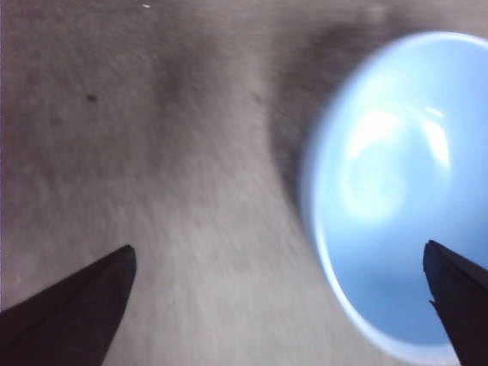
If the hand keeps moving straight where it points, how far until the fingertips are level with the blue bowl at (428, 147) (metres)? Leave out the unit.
0.100
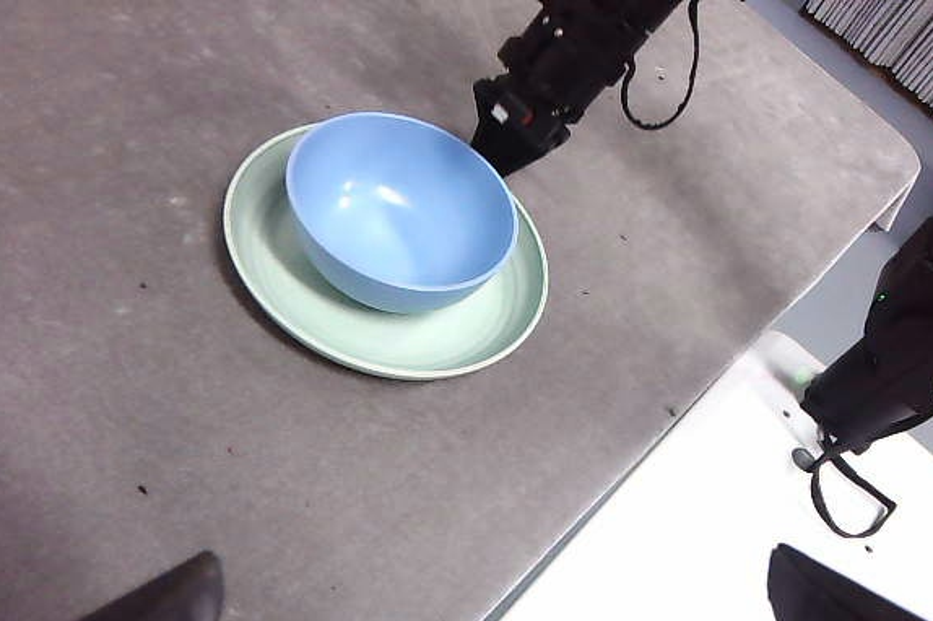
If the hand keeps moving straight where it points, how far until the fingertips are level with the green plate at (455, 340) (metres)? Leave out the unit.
0.332
